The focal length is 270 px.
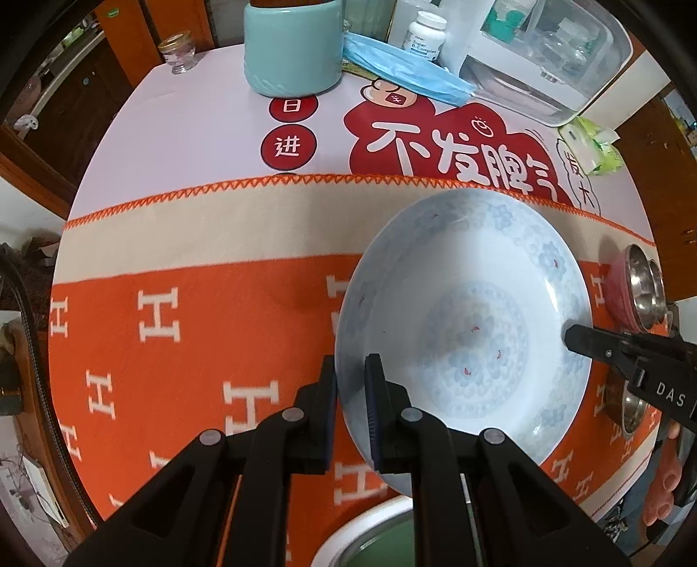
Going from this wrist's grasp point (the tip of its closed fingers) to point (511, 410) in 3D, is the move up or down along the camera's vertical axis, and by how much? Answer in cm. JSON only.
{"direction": "down", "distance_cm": 4.0}

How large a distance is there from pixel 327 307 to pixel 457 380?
110 millimetres

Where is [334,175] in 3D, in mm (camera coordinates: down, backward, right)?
(-109, -228, -11)

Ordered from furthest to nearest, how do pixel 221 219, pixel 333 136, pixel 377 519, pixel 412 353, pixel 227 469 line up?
pixel 333 136
pixel 221 219
pixel 377 519
pixel 412 353
pixel 227 469

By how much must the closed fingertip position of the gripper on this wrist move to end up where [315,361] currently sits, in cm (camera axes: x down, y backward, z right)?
(1.5, -6.8, -2.4)

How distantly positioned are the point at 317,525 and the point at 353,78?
0.489 meters

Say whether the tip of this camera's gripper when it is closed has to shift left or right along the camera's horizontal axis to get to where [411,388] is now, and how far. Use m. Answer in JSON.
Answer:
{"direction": "right", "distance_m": 0.035}

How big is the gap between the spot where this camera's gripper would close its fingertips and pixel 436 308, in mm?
57

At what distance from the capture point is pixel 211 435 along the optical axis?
6.6cm

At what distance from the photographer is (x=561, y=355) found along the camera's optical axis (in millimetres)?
139

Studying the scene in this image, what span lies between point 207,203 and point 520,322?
0.880 ft

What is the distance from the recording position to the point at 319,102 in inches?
9.70

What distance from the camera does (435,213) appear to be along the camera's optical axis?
0.131 meters

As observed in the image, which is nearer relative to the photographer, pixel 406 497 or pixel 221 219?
pixel 406 497

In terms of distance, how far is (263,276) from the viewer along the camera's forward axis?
20.5cm

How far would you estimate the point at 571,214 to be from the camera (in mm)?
261

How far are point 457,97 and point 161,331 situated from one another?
0.413 meters

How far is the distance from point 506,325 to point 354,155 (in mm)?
201

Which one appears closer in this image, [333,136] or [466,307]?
[466,307]

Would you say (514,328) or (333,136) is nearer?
(514,328)

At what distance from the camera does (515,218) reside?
0.137m

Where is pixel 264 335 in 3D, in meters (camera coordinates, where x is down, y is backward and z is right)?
(0.030, -0.197, -0.063)

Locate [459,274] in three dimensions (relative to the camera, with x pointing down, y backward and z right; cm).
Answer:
(-1.2, -14.3, 6.4)

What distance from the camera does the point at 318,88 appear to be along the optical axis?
23.7cm

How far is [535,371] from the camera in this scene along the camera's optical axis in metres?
0.144

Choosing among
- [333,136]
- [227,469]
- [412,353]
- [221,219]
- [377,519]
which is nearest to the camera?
[227,469]

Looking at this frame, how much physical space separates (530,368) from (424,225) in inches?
4.73
